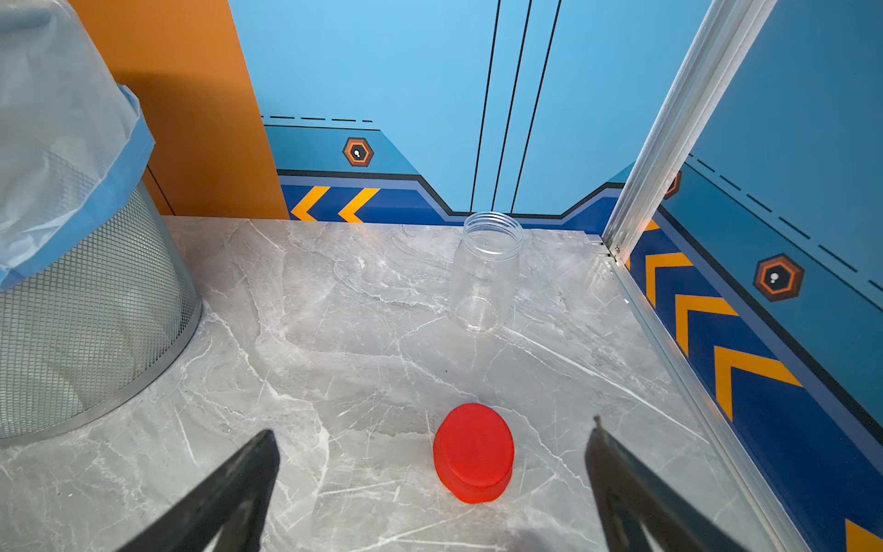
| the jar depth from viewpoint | 31 cm |
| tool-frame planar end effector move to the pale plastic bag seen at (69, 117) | Left 25 cm, then up 8 cm |
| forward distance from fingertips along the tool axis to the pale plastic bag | 17 cm |
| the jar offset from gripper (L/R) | Right 5 cm |
